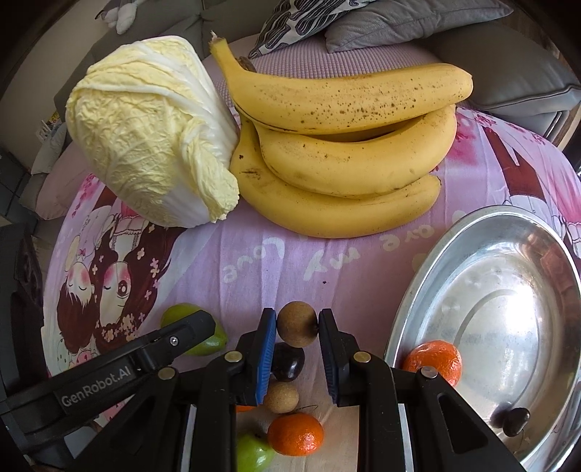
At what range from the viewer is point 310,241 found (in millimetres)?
176

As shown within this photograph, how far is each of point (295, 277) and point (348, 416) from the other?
0.113 meters

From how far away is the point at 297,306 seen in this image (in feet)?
0.406

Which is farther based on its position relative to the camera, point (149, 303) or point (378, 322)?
point (149, 303)

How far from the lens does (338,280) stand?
16.2 cm

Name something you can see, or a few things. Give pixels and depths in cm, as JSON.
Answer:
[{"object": "brown longan", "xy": [297, 328], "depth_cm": 11.7}, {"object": "metal tray", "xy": [429, 291], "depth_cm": 12.8}]

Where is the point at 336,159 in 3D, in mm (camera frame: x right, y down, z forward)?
(25, -59, 125)

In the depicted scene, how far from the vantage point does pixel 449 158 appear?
175 millimetres

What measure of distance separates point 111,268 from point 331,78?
309mm

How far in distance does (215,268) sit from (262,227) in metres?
0.054

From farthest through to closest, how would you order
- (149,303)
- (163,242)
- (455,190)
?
(163,242)
(149,303)
(455,190)

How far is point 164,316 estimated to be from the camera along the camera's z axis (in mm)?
153

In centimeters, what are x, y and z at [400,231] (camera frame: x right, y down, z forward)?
(8.5, -2.0, 16.5)

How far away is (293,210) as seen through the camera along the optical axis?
15.6cm

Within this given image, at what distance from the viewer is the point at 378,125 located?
11.7cm

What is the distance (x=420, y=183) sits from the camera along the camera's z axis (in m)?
0.150

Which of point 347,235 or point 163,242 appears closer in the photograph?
point 347,235

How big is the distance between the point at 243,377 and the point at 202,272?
13.1cm
